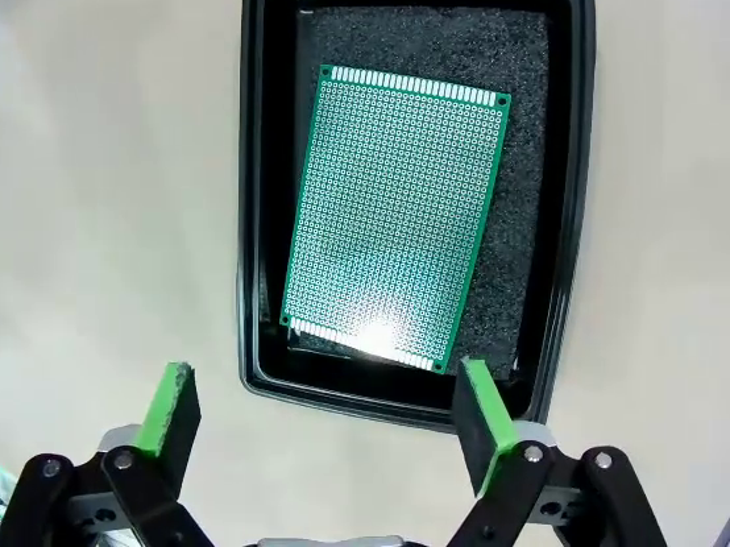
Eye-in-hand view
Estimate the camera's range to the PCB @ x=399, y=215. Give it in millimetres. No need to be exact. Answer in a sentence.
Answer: In camera coordinates, the PCB @ x=399, y=215 has a depth of 196 millimeters.
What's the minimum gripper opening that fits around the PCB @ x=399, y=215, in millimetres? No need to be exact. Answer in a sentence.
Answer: A grasp on the PCB @ x=399, y=215 requires a jaw opening of about 79 millimeters.
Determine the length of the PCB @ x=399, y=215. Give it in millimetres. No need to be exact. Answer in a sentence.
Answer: The physical length of the PCB @ x=399, y=215 comes to roughly 122 millimeters.
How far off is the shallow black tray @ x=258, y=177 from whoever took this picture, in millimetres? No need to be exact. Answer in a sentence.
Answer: The shallow black tray @ x=258, y=177 has a depth from the camera of 195 millimeters.
